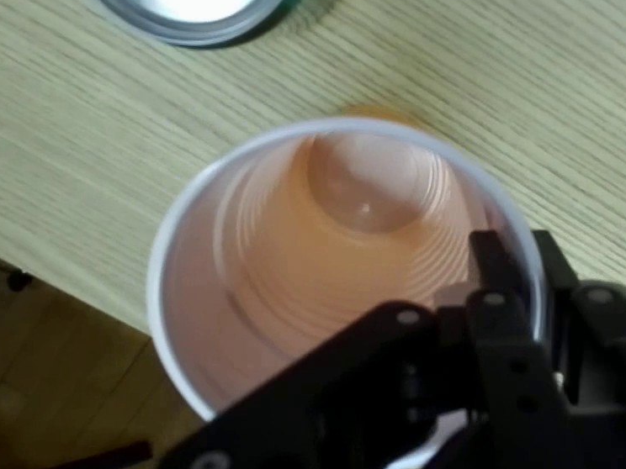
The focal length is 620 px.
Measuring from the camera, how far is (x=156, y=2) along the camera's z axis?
0.143 meters

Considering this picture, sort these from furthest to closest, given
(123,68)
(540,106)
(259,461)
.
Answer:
1. (123,68)
2. (540,106)
3. (259,461)

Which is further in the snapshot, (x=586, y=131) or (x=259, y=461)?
(x=586, y=131)

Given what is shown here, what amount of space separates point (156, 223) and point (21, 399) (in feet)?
3.638

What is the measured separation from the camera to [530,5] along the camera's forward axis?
0.735ft

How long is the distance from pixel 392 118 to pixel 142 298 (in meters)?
0.140

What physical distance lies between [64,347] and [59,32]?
40.51 inches

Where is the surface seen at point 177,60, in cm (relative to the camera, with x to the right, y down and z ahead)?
(-5.3, -6.9, 25.3)

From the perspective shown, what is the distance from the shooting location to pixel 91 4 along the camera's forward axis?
25.1cm

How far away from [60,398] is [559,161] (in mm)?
1177

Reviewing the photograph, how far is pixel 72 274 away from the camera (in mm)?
295

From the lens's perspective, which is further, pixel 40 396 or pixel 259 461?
pixel 40 396

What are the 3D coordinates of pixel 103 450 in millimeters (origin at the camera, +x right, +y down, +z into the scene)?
(-387, 407, 1246)

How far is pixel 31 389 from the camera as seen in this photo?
1228mm

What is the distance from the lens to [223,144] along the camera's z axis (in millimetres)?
263

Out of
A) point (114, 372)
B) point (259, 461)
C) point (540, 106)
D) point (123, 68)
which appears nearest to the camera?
point (259, 461)

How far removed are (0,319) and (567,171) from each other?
3.818 ft

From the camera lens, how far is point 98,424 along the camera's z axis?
1229 millimetres

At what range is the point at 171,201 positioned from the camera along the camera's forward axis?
0.275m

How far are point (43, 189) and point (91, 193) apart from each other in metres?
0.020

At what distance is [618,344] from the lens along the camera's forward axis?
0.101 metres

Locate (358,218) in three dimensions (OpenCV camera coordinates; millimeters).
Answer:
(18, -7, 241)

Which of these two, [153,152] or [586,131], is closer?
[586,131]
